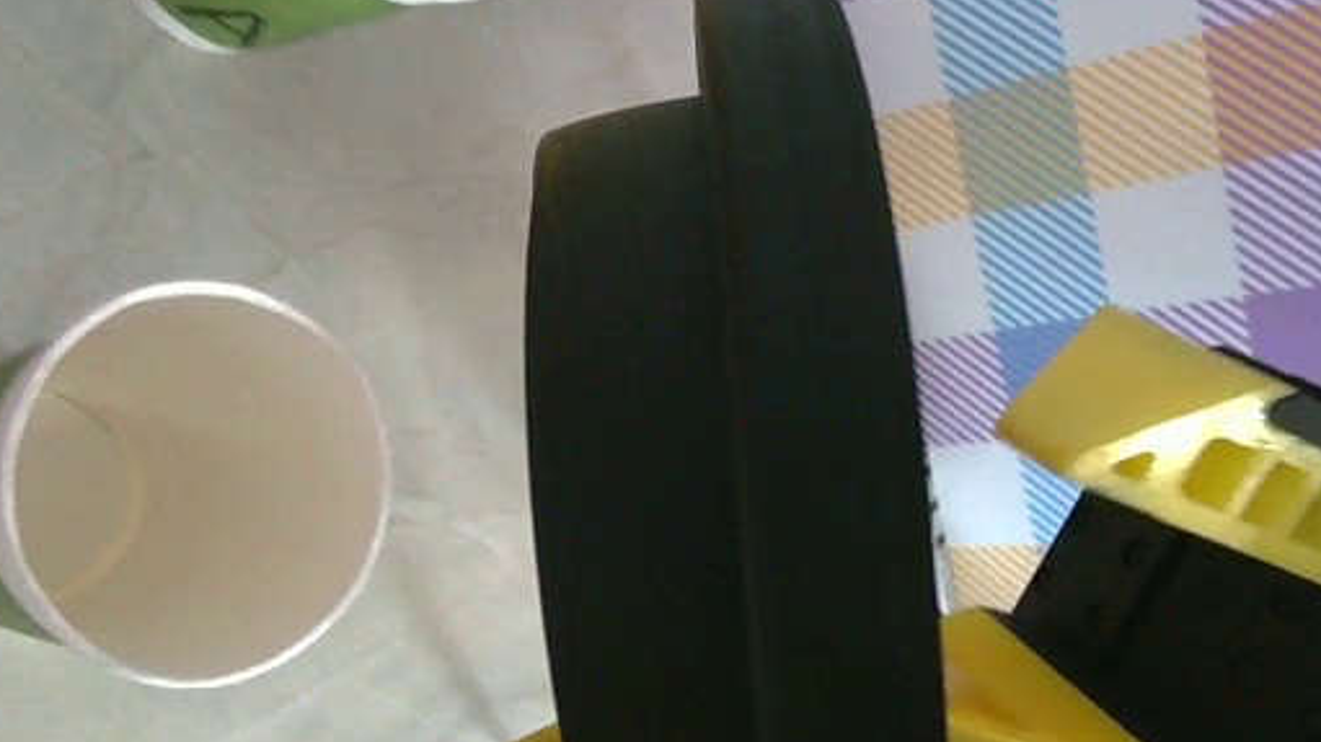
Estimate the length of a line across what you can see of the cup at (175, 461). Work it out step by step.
Real size ≈ 8.6 cm
Endpoints: (175, 285), (175, 686)
Size in pixels = 686 - 285 = 401 px
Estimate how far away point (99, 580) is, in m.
0.292
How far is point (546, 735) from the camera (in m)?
0.083
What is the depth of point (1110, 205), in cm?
70.9
